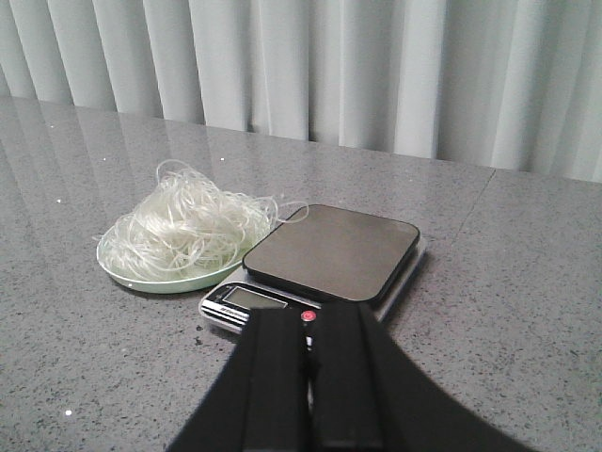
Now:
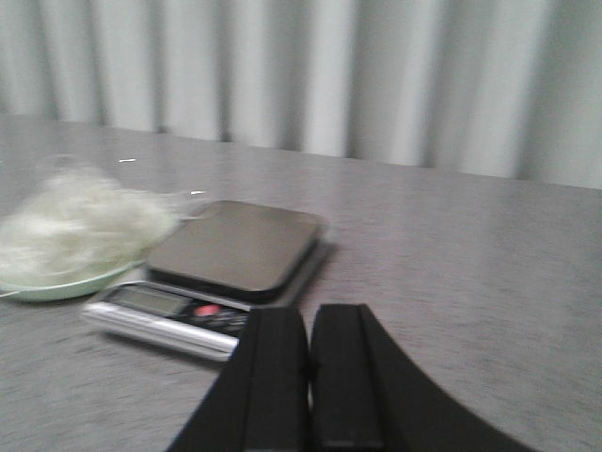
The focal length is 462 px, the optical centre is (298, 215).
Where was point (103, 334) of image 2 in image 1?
[214, 330]
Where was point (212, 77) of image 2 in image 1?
[302, 77]
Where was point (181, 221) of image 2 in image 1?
[275, 224]
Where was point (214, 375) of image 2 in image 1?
hidden
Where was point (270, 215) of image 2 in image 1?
[365, 221]
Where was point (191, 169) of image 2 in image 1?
[281, 169]
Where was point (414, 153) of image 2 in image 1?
[509, 156]
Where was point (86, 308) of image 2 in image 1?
[197, 303]
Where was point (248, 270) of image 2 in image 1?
[347, 279]
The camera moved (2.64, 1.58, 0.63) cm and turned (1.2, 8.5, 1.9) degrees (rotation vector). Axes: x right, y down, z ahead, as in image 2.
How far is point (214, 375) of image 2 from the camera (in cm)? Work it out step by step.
Match in image 1: hidden, so can't triangulate
Depth by eye ≈ 33.3 cm
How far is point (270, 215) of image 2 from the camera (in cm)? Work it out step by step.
Match in image 1: (365, 221)
Lens distortion: small
Corrected for the turn = (365, 221) rotated by (-1.2, -8.5, -1.9) degrees = (296, 230)
Shift in x = 296 − 270 = 26 px
Pixels from centre = 296 − 298 = -2 px
Depth = (focal length × move right − pixels from centre × move ahead) ÷ shift = (462 × 2.64 − (-2) × 0.63) ÷ 26 = (1219.68 − (-1.26)) ÷ 26 = 1220.94 ÷ 26 = 47.0 cm
